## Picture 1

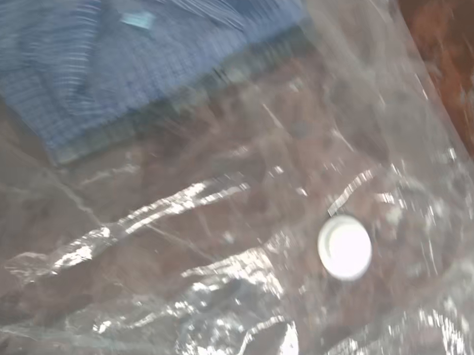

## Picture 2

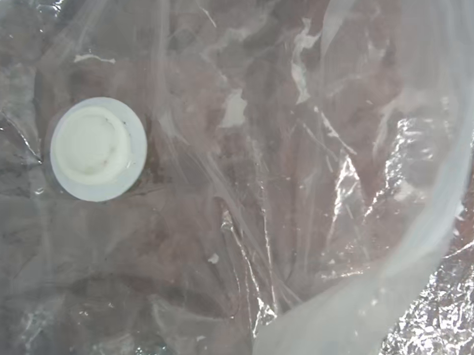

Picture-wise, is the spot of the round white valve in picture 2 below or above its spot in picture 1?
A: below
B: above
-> B
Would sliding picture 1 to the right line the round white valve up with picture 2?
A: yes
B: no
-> B
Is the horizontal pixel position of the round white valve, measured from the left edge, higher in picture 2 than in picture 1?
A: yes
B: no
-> B
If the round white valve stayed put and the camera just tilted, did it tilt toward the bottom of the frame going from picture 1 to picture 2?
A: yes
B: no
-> A
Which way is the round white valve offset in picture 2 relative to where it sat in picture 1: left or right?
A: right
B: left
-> B
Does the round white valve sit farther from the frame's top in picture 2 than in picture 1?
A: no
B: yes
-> A
